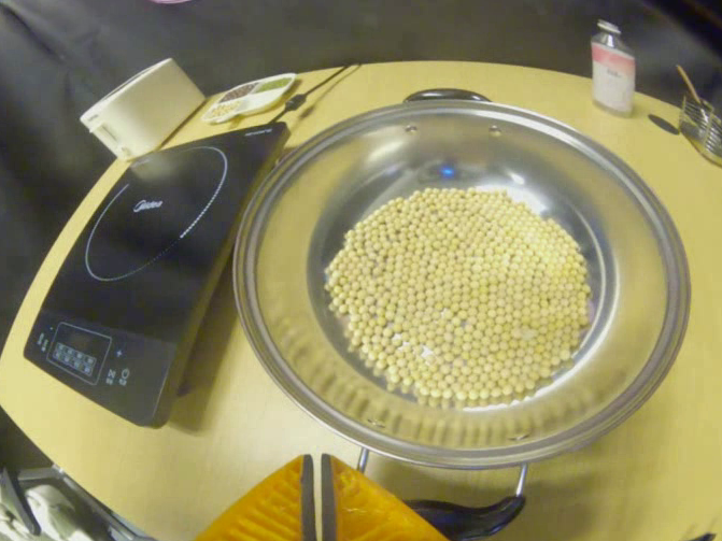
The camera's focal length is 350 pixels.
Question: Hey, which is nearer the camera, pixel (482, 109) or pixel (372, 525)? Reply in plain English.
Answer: That would be pixel (372, 525).

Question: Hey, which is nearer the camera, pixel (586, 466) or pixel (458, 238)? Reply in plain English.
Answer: That would be pixel (586, 466).

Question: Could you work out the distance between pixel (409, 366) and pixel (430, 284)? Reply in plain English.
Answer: About 6.7 centimetres apart.

